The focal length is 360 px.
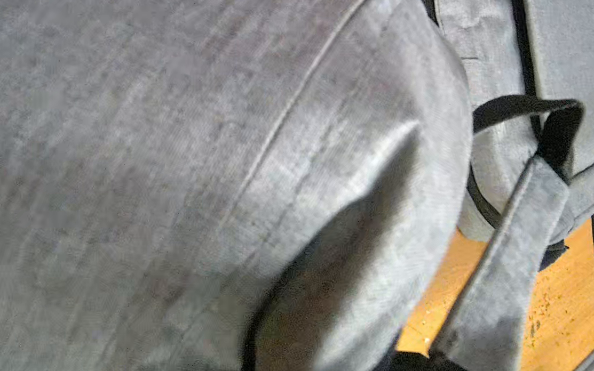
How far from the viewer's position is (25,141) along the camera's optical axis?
6.1 centimetres

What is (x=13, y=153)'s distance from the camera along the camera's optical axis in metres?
0.061

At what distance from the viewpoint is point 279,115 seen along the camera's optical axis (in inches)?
2.69

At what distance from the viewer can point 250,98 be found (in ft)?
0.222

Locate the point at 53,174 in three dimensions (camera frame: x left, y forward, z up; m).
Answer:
(0.046, 0.063, 0.002)

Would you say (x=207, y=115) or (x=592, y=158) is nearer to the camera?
(x=207, y=115)

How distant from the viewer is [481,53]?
0.294 metres

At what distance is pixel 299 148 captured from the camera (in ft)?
0.230

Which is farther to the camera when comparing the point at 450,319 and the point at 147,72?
the point at 450,319

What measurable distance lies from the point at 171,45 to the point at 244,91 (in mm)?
17

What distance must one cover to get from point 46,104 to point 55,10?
1.7 cm

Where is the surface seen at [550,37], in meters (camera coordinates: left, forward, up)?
(-0.209, 0.321, 0.117)

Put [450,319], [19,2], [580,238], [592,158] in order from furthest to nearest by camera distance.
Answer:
[580,238] → [592,158] → [450,319] → [19,2]

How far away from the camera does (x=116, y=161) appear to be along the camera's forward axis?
0.211 ft

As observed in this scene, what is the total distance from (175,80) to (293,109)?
0.92 inches

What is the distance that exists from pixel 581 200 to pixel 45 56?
43.1 centimetres

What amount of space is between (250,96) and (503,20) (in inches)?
12.23

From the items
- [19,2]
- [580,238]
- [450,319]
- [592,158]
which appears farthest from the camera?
[580,238]

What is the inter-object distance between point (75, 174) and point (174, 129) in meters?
0.020

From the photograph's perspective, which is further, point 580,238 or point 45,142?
point 580,238

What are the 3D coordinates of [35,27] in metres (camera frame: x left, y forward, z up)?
(0.049, 0.061, 0.028)

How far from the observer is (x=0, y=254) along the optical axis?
64mm

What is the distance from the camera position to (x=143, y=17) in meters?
0.066
